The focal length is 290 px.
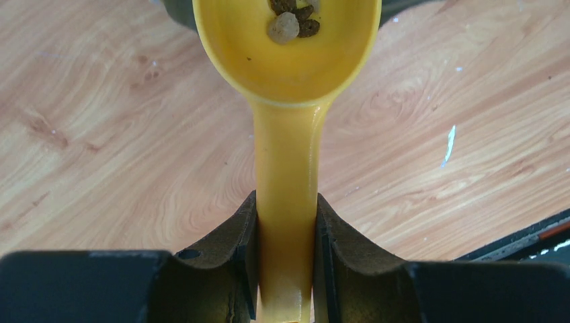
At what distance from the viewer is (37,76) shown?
187 mm

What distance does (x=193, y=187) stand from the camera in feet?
0.74

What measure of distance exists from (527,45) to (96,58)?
0.28 meters

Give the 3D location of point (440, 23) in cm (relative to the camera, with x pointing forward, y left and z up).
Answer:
(17.7, -9.3, 8.7)

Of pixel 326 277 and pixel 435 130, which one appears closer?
pixel 326 277

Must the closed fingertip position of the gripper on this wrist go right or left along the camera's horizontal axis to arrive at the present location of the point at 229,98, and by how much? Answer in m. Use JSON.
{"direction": "left", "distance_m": 0.039}

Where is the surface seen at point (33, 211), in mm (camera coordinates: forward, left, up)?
(233, 209, -38)

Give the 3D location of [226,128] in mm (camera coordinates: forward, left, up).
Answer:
(205, 45, 25)

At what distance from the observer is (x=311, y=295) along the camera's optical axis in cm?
12.1

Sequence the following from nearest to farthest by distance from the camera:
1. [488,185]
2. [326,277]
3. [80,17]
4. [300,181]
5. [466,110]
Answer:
1. [326,277]
2. [300,181]
3. [80,17]
4. [466,110]
5. [488,185]

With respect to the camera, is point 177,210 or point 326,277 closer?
point 326,277

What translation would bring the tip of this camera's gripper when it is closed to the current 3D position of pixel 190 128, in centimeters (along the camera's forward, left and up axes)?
(5.5, 6.9, 4.3)

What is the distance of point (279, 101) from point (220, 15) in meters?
0.03

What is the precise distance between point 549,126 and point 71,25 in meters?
0.33

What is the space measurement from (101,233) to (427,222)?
0.906 ft

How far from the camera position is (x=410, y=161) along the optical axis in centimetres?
21.9

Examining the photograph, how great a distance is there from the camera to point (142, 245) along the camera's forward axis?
25.0 centimetres

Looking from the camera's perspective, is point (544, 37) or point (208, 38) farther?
point (544, 37)

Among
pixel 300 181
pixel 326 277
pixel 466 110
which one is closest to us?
pixel 326 277

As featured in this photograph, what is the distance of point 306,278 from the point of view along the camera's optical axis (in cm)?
11.2

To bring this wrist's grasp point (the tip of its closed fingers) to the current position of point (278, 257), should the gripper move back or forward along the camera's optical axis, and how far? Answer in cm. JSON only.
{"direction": "back", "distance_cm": 4.0}

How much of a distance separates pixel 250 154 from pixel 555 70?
214mm

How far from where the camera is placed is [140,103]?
196mm

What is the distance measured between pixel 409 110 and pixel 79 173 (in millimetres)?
248

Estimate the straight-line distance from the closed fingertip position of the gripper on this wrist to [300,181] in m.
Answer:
0.05

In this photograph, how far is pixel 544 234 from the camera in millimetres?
259

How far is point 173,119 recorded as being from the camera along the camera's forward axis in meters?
0.20
